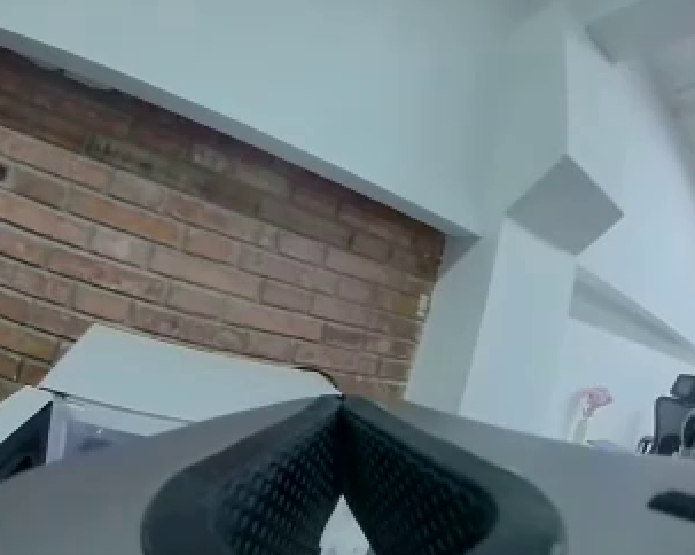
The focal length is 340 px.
Prompt: Camera-to-surface at (92, 157) range, in inches? A rough figure will do. Write numbers in words.
Response: Twenty-one inches.

Prompt: Could you estimate how far the spot at pixel (182, 377) is from the camera, in inches? A rough figure will do. Write numbers in words.
Response: Eighteen inches.

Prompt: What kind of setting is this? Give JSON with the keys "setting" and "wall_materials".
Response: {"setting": "indoor room", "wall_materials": ["exposed brick", "white-painted surface"]}

Prompt: How far does the surface at (253, 115) lie from the point of view of this shot, in inches? A rough figure will do. Write numbers in words.
Response: Twenty-two inches.

Prompt: Which one is less deep in the scene, the surface at (301, 161) or the surface at (329, 225)?
Response: The surface at (301, 161).

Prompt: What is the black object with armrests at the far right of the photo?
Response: An office chair

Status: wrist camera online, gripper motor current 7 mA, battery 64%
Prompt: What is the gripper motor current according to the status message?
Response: The gripper motor current is 7 mA.

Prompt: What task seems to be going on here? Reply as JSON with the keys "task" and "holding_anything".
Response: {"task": "unclear, the gripper is pointed up towards a wall and a white boxy object", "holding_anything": false}

